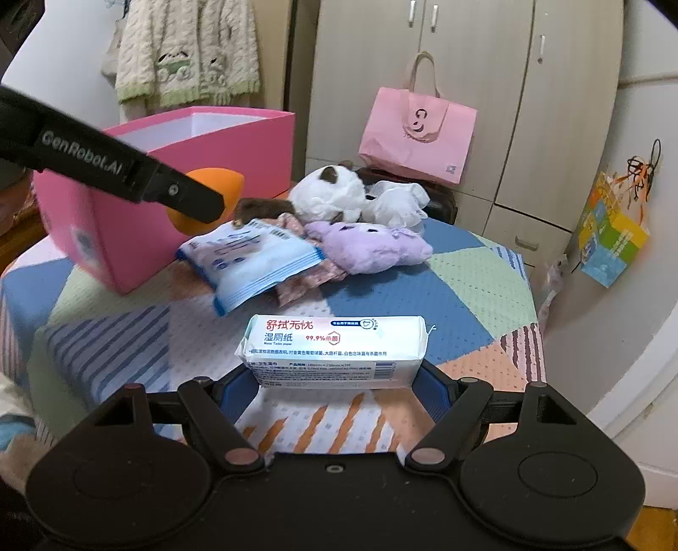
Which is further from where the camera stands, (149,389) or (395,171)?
(395,171)

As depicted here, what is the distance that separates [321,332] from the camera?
0.408 feet

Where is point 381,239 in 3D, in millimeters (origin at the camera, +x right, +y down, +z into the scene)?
(38, -45, 250)

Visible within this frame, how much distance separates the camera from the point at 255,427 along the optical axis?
163mm

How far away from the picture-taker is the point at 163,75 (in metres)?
0.72

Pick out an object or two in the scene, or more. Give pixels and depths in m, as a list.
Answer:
- blue wipes pack [250,259]: 0.207 m
- patchwork cover [466,271]: 0.315 m

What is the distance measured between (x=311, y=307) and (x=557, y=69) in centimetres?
109.6

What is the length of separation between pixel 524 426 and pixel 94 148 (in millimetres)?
150

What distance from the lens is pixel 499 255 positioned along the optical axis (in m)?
0.36

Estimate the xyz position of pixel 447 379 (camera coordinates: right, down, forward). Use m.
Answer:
(0.042, 0.031, 0.108)

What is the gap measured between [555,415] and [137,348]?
9.34 inches

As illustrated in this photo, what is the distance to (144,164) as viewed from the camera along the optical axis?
92 mm

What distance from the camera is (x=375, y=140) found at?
870mm

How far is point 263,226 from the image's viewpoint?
259mm

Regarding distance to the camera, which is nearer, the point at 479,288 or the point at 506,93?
the point at 479,288

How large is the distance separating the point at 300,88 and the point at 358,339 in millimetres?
1227

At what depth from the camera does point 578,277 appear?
84.0 cm

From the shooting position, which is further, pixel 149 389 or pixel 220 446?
pixel 149 389
